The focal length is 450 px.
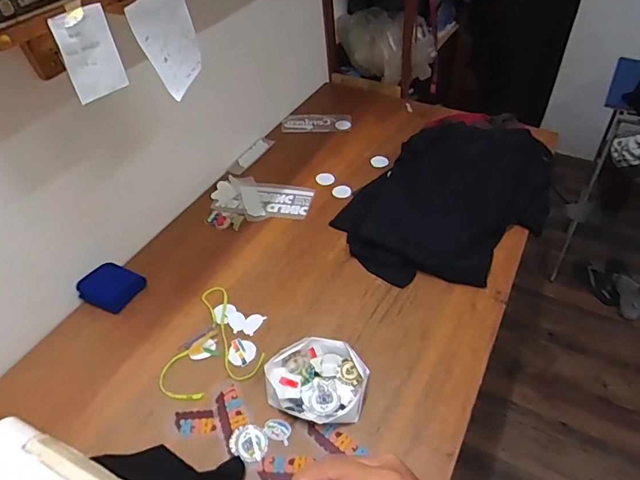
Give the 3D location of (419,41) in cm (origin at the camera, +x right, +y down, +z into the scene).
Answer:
(35.8, -69.8, 157.3)

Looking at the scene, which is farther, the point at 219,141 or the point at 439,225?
the point at 219,141

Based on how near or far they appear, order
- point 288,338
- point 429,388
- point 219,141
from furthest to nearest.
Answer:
point 219,141 → point 288,338 → point 429,388

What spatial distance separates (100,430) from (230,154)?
902mm

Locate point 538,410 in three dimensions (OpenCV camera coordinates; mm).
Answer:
(828, 644, 1607)

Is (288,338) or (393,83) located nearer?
(288,338)

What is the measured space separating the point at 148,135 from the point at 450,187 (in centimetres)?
80.7

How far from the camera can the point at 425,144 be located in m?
1.254

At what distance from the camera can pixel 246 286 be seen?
3.590 feet

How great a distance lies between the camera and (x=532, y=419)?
1.582 metres

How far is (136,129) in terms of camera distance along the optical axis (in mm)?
1166

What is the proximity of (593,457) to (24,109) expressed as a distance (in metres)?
1.941

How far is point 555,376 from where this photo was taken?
1691 millimetres

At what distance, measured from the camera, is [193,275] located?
1.140 meters

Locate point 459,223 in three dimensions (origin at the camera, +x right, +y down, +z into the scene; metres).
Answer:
(0.359, -0.042, 1.112)

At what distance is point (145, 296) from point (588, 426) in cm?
157.4

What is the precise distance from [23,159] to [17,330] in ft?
1.207

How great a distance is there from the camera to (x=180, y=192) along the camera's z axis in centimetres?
133.3

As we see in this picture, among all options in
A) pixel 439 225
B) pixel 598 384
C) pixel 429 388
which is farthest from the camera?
pixel 598 384

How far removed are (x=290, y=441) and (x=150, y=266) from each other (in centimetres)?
58.7

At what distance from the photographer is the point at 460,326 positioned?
0.991 metres

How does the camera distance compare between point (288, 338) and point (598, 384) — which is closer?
point (288, 338)

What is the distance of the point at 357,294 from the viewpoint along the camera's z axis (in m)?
1.051
